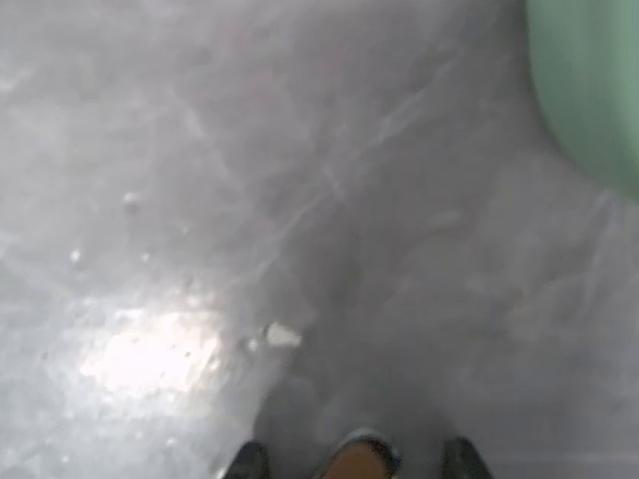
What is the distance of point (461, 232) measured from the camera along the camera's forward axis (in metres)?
0.078

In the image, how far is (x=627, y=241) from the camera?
7.9 centimetres

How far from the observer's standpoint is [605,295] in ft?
0.268

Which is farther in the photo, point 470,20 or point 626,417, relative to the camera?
point 626,417

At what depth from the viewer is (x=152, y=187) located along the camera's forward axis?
0.250ft

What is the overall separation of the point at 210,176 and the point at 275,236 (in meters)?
0.013

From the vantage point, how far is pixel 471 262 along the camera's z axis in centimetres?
8.0

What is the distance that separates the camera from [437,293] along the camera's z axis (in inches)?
3.20

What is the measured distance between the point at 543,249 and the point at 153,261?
6.0cm

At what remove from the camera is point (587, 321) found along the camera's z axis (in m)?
0.083

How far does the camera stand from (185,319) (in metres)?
0.083

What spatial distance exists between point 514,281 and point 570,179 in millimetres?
17

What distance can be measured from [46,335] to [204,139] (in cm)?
4.0

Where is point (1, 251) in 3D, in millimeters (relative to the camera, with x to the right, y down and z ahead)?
(-48, 1, 79)

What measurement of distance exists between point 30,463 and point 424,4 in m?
0.094

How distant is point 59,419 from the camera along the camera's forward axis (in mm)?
89

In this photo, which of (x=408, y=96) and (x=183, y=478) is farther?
(x=183, y=478)

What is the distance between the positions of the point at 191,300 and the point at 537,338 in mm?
55

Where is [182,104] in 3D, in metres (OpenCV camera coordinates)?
(-0.020, -0.018, 0.072)

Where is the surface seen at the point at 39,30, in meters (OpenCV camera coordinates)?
(-0.039, -0.027, 0.069)

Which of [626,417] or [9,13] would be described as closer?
[9,13]
